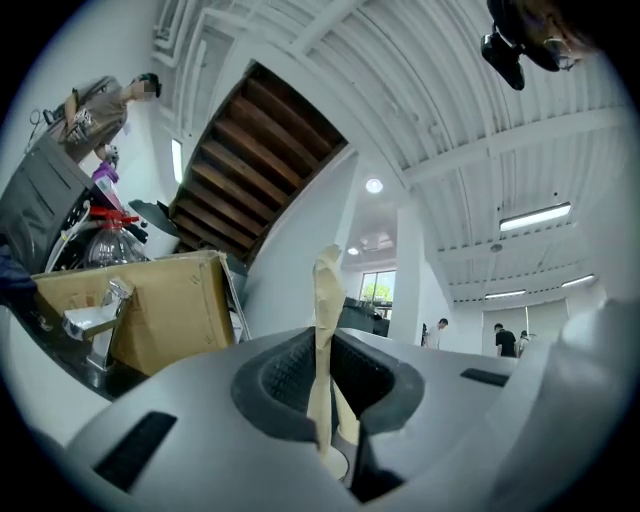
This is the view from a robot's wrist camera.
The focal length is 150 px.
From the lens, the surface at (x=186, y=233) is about 5.6 feet away.
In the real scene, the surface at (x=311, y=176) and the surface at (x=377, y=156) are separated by 2.3 feet, point to point.
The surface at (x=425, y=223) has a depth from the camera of 6.6 feet.
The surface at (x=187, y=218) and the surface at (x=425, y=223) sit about 11.0 feet from each other.
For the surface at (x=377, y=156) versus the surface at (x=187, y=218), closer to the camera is the surface at (x=377, y=156).
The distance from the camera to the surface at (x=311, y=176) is 5.1 feet.
